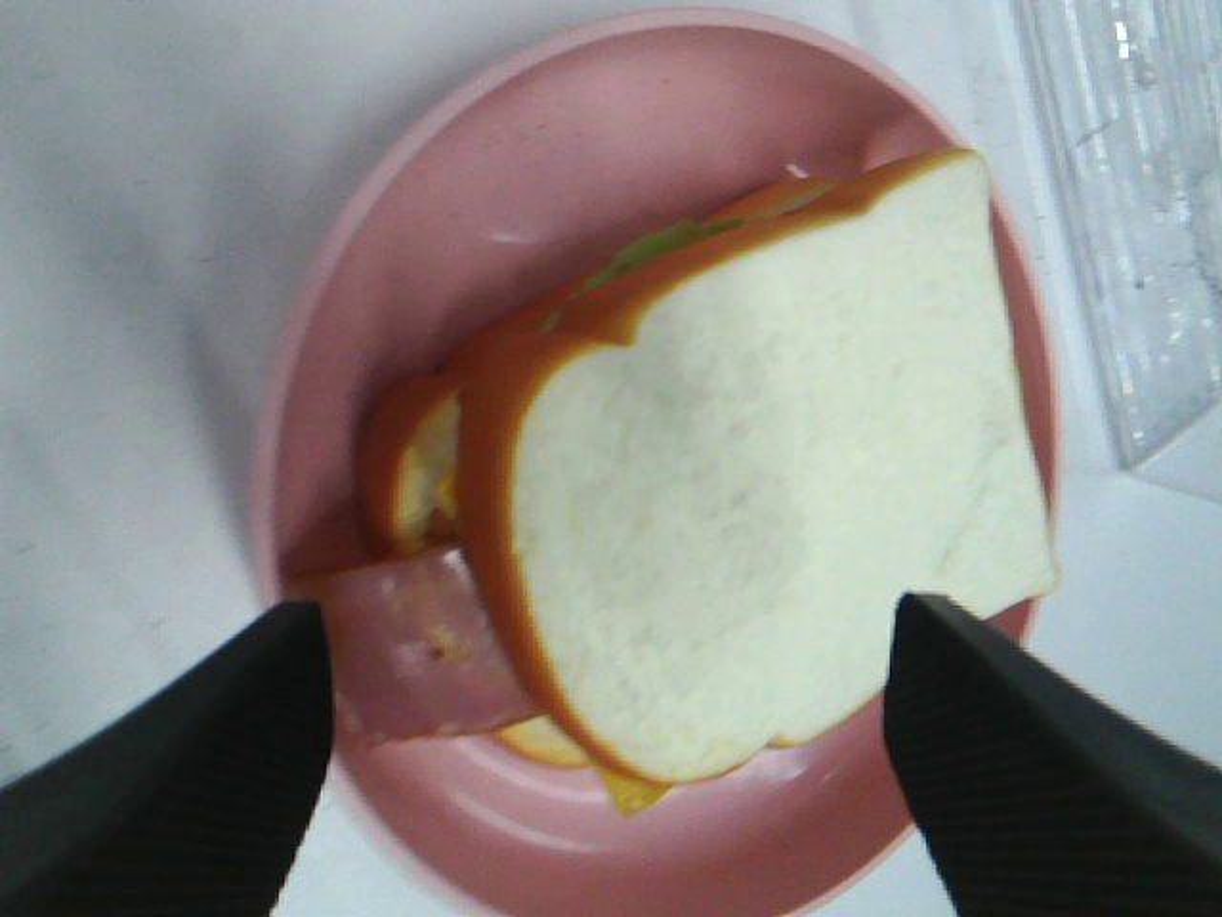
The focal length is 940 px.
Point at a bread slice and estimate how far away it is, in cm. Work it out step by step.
Position in the image: (760, 438)
Opposite edges: (680, 251), (862, 701)
Apparent span = sqrt((862 - 680)^2 + (701 - 251)^2) = 485 px
Real span: about 10.1 cm
Distance from the camera = focal length * real span / apparent span = 940 * 10.1 / 485 = 19.6 cm
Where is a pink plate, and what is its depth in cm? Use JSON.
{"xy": [625, 125], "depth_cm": 20.8}
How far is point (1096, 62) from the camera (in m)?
0.296
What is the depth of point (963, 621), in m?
0.108
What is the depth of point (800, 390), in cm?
18.2
